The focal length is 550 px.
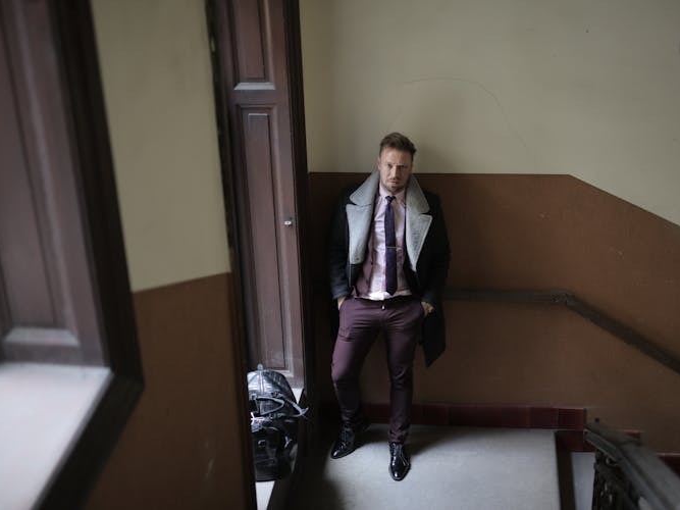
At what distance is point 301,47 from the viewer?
245 centimetres

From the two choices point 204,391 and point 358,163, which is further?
point 358,163

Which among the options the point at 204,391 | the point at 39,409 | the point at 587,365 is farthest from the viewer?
the point at 587,365

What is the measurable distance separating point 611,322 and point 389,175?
1.39 m

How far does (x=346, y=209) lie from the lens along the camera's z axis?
2551 mm

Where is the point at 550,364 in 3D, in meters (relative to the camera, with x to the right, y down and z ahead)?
(1.11, 0.58, 2.92)

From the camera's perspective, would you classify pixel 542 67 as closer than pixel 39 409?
No

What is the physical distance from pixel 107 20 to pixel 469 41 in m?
1.95

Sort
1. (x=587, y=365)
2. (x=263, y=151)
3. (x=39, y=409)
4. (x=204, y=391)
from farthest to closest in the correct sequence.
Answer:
1. (x=587, y=365)
2. (x=263, y=151)
3. (x=204, y=391)
4. (x=39, y=409)

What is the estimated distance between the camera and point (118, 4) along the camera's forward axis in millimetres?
1065

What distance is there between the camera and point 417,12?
2.57 metres

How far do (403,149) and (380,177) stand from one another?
0.18m

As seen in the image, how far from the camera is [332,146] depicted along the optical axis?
2.77 metres

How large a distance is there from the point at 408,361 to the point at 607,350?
1.10 meters

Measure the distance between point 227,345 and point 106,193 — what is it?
690 millimetres

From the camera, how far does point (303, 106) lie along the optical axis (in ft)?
8.11

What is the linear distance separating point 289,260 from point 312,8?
1177mm

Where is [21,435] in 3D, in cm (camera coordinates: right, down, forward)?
(-56, 32, 98)

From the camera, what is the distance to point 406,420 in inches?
106

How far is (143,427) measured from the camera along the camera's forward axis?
3.87 feet

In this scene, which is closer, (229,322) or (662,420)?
(229,322)

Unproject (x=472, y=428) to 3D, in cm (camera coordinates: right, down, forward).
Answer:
(72, 95, 302)

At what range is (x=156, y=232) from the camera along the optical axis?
1201mm
